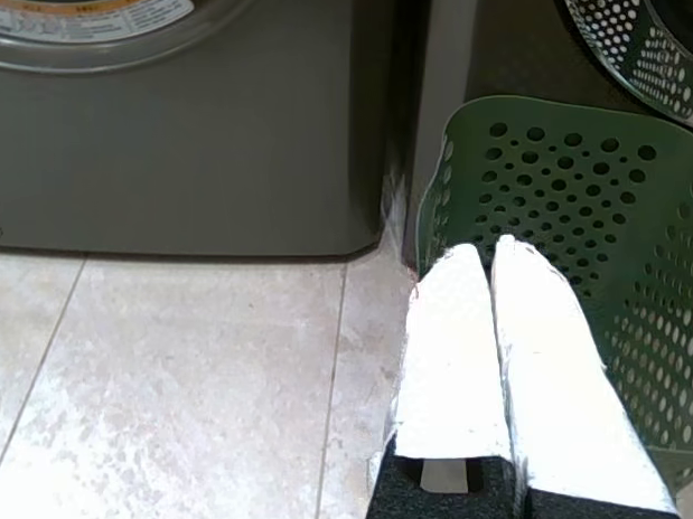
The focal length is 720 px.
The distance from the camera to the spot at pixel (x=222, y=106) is 0.789 m.
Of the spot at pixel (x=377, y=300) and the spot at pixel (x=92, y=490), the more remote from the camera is the spot at pixel (x=377, y=300).
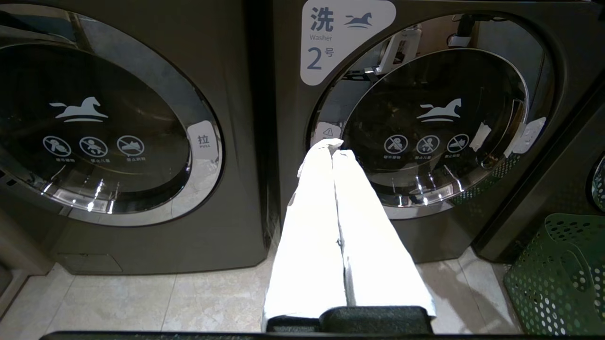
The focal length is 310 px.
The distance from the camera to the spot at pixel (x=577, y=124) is 0.732 m.
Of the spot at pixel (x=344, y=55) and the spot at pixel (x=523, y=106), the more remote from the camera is the spot at pixel (x=523, y=106).
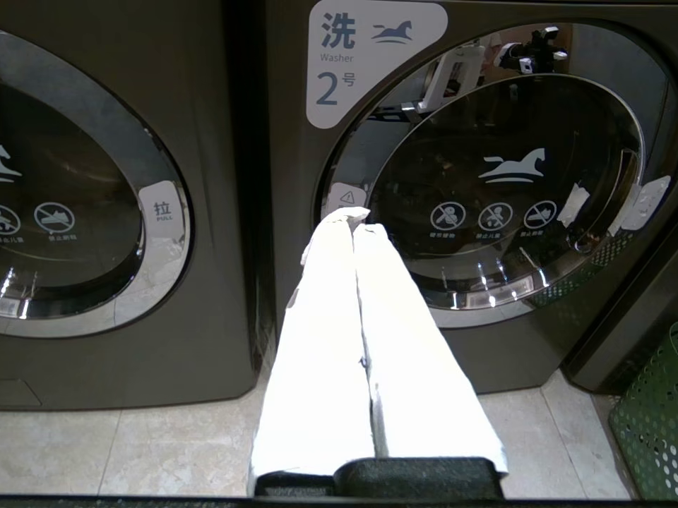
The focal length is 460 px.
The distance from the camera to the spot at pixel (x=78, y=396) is 0.976 m.
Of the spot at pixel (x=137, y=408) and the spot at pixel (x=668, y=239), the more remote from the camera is the spot at pixel (x=137, y=408).
